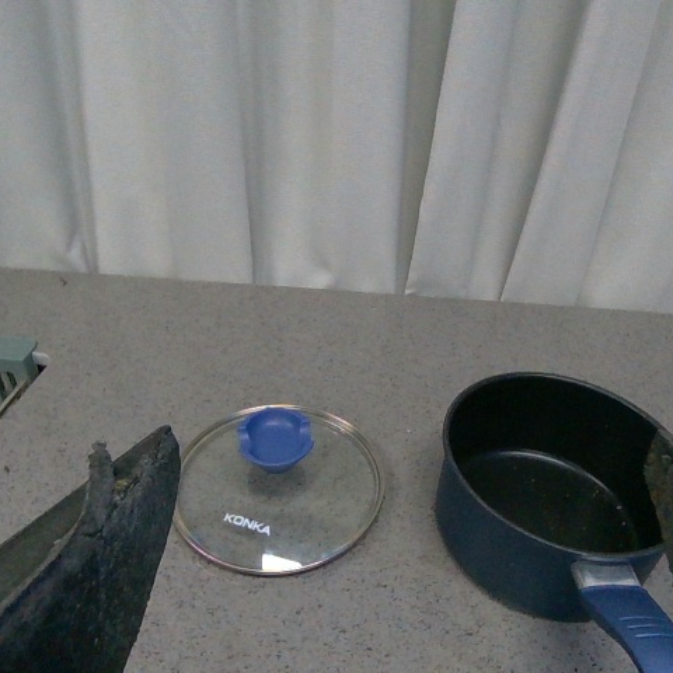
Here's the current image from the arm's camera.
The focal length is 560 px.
1. what's the forward distance to the lid at (281, 483) from the fingertips along the approach axis
1: 16 centimeters 2: 10 centimeters 3: 25 centimeters
3
2. What would it take, sideways and vertically, for the arm to point at the lid at (281, 483)?
1: right by 7 centimeters and up by 25 centimeters 2: right by 7 centimeters and down by 25 centimeters 3: left by 7 centimeters and up by 25 centimeters 4: left by 7 centimeters and down by 25 centimeters
4
